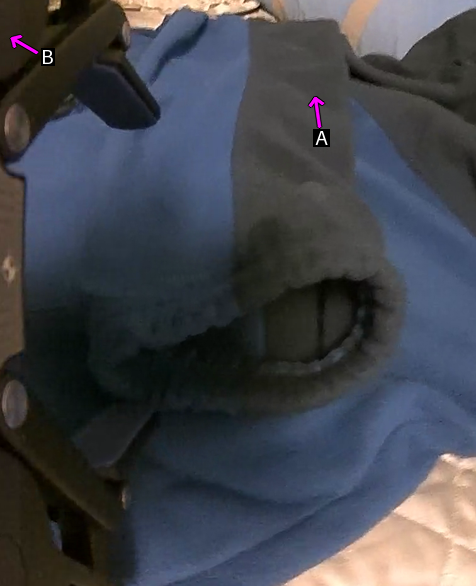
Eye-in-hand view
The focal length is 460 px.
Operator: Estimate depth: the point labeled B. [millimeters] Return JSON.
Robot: {"value_mm": 52}
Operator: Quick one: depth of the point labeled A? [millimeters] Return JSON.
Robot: {"value_mm": 370}
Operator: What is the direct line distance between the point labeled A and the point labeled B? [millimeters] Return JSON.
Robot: {"value_mm": 358}
